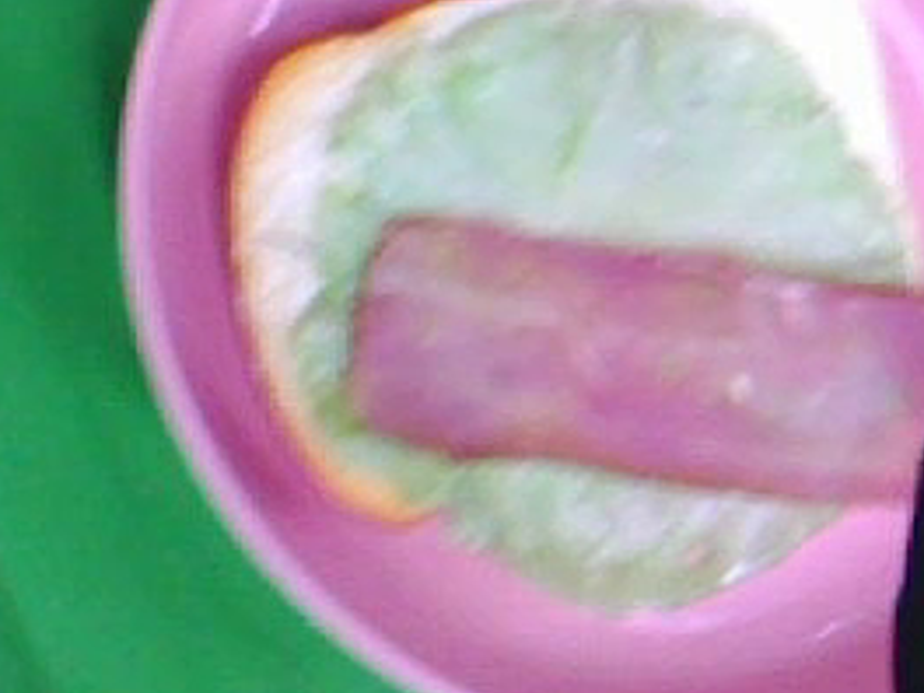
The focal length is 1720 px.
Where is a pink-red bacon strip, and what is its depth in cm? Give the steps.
Location: (698, 369)
Edge pixels: (662, 479), (690, 253)
Size in pixels = sqrt((690 - 662)^2 + (479 - 253)^2) = 228 px
Actual size ≈ 4.3 cm
Depth = focal length * actual size / size in pixels = 1720 * 4.3 / 228 = 32.4 cm
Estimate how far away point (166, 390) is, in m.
0.309
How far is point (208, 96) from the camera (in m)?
0.323
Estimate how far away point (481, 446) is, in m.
0.325
